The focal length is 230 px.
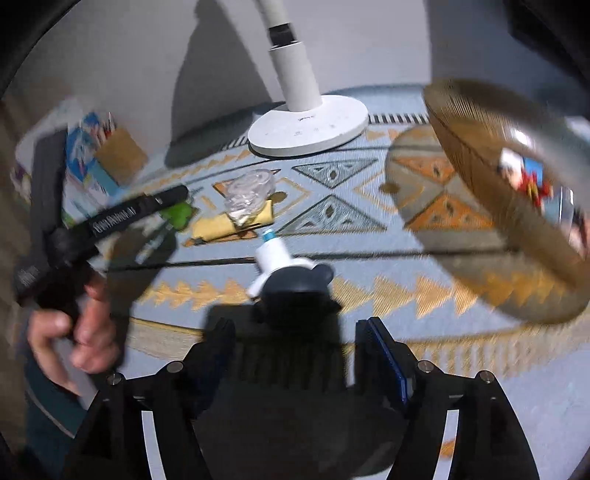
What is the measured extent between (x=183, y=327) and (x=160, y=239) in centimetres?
12.3

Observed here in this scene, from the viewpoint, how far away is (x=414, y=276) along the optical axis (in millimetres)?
130

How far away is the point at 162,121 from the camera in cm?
33.7

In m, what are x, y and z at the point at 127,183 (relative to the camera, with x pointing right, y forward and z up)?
(-0.377, 0.379, 0.174)

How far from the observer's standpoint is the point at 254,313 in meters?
0.15

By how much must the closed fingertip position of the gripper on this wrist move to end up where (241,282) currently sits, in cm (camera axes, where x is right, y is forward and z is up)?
(-4.2, 3.4, 2.1)

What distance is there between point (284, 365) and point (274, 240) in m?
0.08

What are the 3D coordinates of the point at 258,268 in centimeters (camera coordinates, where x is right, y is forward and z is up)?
(-2.8, 16.5, -0.5)

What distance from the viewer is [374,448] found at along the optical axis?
8.6 centimetres

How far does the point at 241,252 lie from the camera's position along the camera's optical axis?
7.01 inches

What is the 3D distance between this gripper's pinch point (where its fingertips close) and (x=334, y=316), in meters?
0.02

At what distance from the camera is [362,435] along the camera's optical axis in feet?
0.30

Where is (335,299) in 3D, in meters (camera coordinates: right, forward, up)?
(0.023, 0.138, -0.023)

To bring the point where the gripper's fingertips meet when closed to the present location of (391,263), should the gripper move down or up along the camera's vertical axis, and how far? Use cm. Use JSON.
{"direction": "up", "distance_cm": 3.6}

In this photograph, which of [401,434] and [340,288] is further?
[340,288]

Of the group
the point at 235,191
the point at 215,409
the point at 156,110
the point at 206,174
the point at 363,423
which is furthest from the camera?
the point at 156,110

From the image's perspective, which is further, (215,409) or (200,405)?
(215,409)

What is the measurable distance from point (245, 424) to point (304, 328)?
0.237 feet

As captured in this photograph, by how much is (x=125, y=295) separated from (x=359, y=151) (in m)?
0.29

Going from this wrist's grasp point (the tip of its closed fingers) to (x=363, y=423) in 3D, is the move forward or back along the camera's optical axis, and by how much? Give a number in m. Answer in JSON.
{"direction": "back", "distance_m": 0.033}

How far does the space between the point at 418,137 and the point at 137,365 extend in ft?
1.18

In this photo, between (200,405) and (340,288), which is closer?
(200,405)

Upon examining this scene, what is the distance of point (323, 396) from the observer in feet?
0.36

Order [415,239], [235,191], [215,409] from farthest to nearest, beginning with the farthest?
[235,191], [415,239], [215,409]

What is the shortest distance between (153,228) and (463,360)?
0.33m

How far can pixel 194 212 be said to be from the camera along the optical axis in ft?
0.75

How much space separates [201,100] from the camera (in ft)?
1.00
